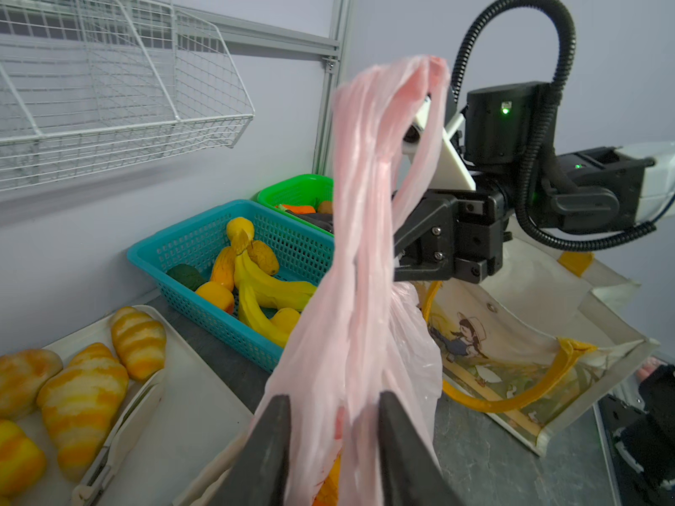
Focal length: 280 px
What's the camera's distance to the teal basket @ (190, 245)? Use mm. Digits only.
507
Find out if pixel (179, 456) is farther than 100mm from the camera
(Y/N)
Y
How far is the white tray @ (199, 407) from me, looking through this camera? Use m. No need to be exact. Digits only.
0.36
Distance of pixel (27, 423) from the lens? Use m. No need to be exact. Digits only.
0.31
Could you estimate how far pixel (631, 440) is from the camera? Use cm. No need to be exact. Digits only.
42
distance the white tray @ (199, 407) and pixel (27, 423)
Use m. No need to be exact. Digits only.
0.18
